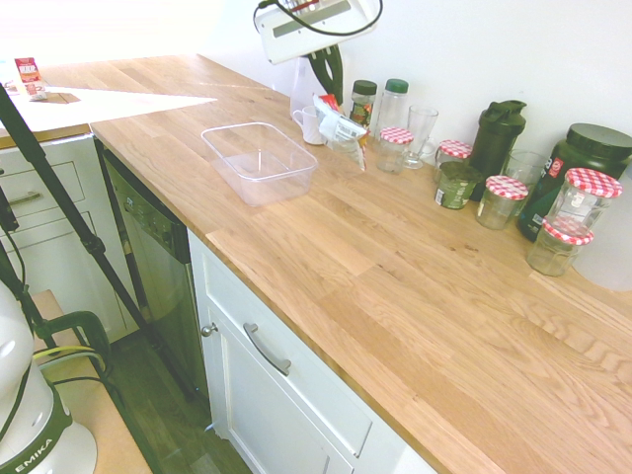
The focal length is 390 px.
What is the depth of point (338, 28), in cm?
60.5
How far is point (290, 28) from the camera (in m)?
0.634
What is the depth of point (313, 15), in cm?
61.0
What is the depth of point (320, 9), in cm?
60.1
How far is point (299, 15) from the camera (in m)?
0.617
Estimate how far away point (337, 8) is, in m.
0.591
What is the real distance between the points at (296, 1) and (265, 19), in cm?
7.0
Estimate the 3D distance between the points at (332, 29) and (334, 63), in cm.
5.3
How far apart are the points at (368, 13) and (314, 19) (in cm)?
8.9
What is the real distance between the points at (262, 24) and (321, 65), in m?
0.117
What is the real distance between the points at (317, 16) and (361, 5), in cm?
7.5
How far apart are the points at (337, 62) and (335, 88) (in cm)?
4.1
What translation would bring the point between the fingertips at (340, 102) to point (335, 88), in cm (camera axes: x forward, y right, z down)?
-2.4, -1.0, -1.6
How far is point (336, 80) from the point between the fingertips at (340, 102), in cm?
4.2
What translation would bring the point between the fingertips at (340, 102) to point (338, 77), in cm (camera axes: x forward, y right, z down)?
-3.6, -0.6, -2.9
